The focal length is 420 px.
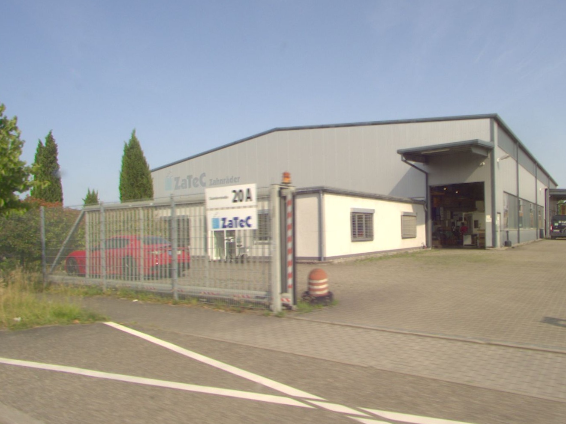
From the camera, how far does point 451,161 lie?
25.7m

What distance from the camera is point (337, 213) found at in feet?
58.4

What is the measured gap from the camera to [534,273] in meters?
12.5

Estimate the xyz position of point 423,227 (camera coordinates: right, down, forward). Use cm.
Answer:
(902, 95, 2619)

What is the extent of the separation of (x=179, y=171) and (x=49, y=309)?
115 feet

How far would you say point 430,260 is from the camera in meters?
17.6

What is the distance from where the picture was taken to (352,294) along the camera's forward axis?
9028mm

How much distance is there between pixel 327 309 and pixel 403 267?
8.61m

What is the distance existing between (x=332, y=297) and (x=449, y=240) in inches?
1268

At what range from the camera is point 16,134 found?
8572 mm

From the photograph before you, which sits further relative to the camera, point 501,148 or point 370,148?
point 370,148

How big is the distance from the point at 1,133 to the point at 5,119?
298mm

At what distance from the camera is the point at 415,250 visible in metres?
24.0

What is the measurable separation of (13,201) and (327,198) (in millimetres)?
10922

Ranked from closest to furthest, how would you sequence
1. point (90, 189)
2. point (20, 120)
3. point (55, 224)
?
1. point (20, 120)
2. point (55, 224)
3. point (90, 189)

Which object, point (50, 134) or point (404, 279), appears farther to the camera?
point (50, 134)

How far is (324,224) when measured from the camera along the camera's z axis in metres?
17.1

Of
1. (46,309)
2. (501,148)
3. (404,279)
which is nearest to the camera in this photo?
(46,309)

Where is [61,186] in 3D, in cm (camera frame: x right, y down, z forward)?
(-1379, -151, 2795)

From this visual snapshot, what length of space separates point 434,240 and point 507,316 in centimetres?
2401

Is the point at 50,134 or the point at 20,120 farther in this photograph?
the point at 50,134

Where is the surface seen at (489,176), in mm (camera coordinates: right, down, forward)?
(12330, -2059, 24283)

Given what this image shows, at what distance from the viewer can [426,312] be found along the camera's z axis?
23.0 feet
